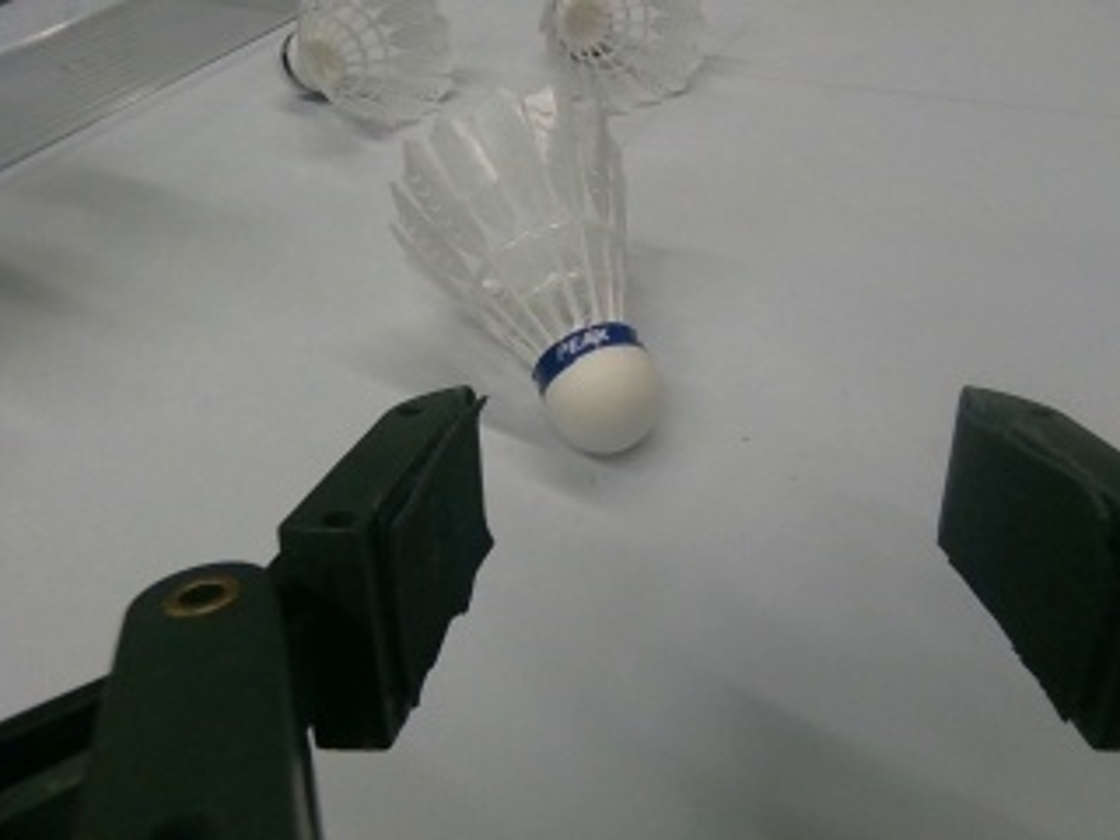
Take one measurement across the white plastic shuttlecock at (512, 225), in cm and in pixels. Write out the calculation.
Real size: about 7.3 cm
Opposite edges: (489, 97), (546, 414)
Apparent size = sqrt((546 - 489)^2 + (414 - 97)^2) = 322 px
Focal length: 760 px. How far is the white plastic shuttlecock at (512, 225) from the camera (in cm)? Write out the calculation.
Distance from the camera = focal length * real size / apparent size = 760 * 7.3 / 322 = 17.2 cm
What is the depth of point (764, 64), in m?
0.30
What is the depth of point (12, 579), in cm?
16.8
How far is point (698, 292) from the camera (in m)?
0.21
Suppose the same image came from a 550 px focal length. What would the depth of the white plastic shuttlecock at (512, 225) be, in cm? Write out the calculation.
Distance from the camera = focal length * real size / apparent size = 550 * 7.3 / 322 = 12.5 cm
